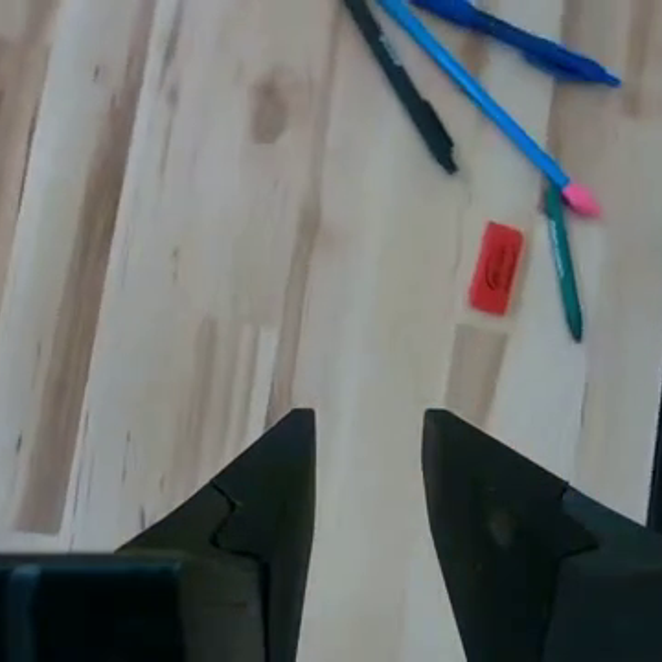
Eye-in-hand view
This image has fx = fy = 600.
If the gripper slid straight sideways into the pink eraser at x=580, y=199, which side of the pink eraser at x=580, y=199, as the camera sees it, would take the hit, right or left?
left
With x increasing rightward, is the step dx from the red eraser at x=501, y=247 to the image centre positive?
no
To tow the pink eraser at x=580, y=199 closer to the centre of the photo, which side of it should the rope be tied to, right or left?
left
